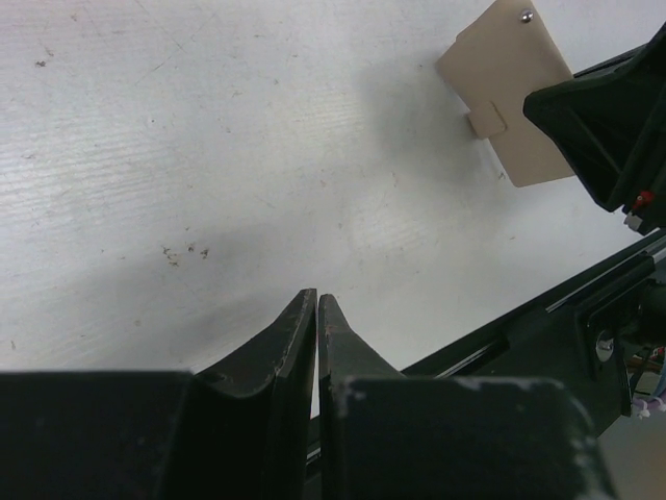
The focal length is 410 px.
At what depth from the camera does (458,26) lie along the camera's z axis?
0.287 m

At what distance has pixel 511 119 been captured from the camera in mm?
256

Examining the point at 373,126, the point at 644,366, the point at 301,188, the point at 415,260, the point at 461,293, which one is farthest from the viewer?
the point at 644,366

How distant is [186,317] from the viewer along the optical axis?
0.209 m

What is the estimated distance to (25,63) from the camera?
0.173 meters

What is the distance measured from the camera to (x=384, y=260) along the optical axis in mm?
266

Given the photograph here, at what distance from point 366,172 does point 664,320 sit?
0.330 meters

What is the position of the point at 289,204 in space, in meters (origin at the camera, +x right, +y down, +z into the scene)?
(-0.023, -0.028, 0.233)

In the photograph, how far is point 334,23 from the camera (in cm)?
24.1

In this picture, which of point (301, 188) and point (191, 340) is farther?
point (301, 188)

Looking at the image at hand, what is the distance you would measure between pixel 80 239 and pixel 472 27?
9.32 inches

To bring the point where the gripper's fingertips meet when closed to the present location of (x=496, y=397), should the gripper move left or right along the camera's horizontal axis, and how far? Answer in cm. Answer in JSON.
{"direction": "right", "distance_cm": 1.8}

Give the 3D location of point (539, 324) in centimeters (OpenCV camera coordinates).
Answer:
(17.9, 6.0, 34.8)

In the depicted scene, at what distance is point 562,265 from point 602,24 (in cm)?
22.3

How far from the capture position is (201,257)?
21.1 centimetres

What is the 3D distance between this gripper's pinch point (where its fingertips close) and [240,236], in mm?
87

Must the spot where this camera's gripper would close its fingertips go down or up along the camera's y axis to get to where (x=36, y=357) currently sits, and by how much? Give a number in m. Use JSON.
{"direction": "down", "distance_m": 0.028}

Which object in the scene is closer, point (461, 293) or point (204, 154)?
point (204, 154)

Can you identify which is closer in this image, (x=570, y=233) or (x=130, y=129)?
(x=130, y=129)

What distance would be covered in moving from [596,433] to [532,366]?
4.71 inches

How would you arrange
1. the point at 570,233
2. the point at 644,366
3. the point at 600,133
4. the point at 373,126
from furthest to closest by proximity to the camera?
1. the point at 644,366
2. the point at 570,233
3. the point at 373,126
4. the point at 600,133

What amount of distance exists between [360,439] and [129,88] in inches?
8.26

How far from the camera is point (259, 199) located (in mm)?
224

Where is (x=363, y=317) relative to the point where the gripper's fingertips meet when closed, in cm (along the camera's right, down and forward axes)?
(2.6, 2.2, 11.0)

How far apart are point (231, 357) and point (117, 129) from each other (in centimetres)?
15.3

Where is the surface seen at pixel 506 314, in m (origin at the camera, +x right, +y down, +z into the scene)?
(0.141, 0.048, 0.327)

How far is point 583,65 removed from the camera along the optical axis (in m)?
0.358
